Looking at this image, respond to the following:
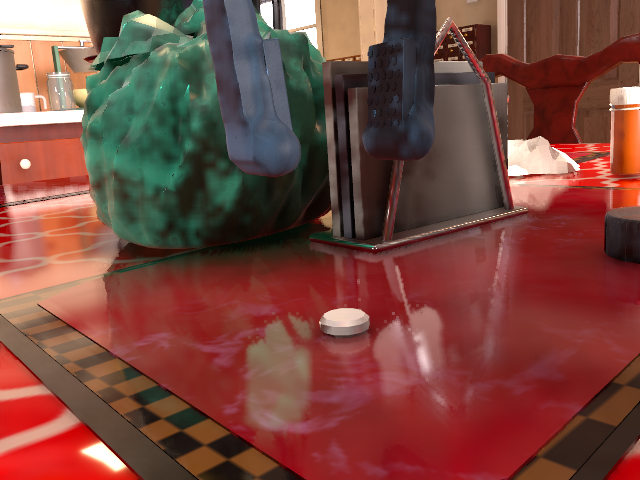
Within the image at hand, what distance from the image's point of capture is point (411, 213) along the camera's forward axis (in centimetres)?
37.1

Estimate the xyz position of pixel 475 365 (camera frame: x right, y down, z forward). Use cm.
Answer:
(4.7, 3.8, 18.4)

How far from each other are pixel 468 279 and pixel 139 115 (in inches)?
8.28

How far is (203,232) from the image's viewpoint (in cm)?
35.6

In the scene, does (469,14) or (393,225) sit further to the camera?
(469,14)

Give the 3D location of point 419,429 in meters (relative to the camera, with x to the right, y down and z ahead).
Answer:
(0.024, 0.046, 0.150)

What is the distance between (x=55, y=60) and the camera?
217.0cm

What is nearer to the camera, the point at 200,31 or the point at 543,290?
the point at 543,290

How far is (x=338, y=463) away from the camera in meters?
0.137

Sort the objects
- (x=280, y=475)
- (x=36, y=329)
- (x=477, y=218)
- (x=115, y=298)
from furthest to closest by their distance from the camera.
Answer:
(x=477, y=218) → (x=115, y=298) → (x=36, y=329) → (x=280, y=475)

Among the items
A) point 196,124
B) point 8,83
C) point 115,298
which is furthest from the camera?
point 8,83

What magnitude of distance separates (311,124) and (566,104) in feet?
3.148

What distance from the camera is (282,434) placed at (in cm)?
15.2

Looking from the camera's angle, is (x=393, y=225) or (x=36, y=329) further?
(x=393, y=225)

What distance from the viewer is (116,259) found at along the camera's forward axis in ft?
1.258

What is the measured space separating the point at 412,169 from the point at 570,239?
0.320ft

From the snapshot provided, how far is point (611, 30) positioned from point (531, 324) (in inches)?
145.44

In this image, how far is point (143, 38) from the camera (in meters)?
0.407

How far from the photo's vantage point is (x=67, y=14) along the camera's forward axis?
259.4 centimetres

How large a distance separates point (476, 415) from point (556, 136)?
1156mm

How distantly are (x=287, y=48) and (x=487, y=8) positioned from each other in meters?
4.005

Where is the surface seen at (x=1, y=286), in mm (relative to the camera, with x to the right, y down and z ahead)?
(-173, 25, 334)

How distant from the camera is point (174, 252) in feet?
1.289
